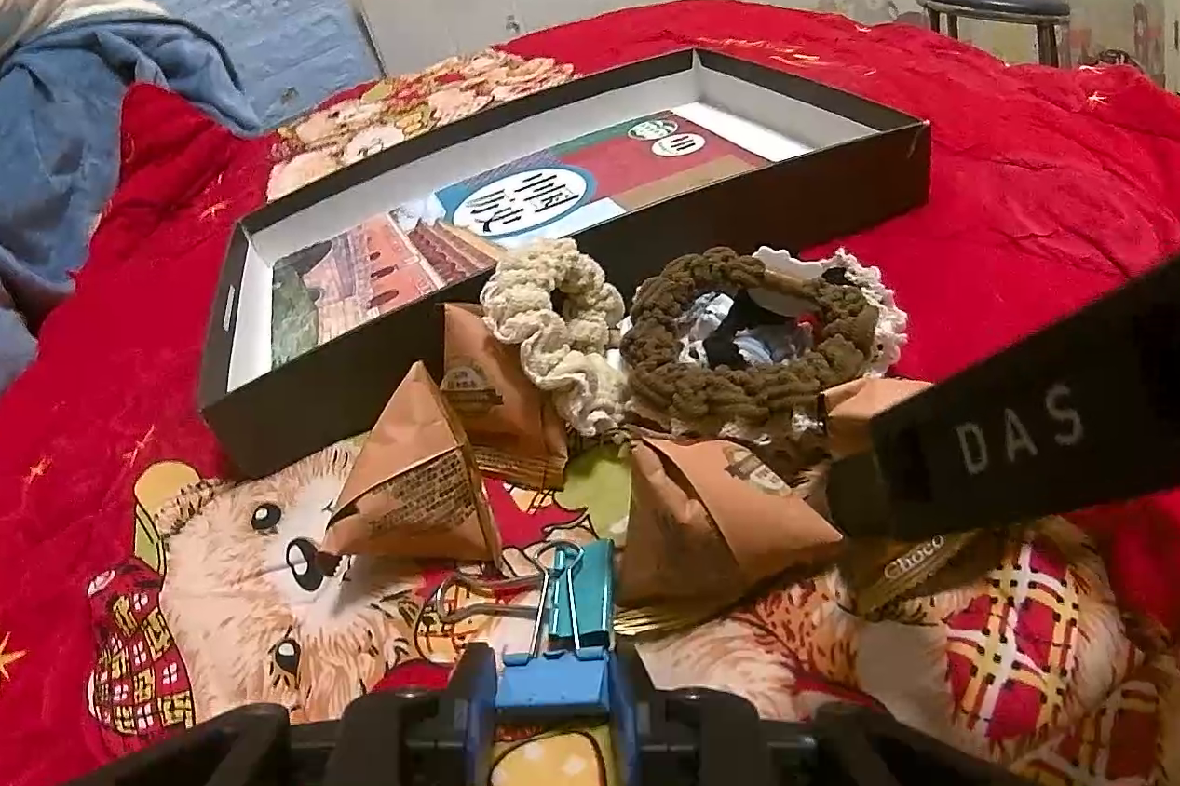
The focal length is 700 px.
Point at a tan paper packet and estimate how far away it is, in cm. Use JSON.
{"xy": [411, 496], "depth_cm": 18.6}
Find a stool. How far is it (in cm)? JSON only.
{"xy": [980, 1], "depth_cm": 77.2}
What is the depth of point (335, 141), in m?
0.57
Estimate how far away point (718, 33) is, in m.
0.55
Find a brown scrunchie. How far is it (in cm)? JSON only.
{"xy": [680, 391], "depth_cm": 18.5}
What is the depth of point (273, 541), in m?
0.23
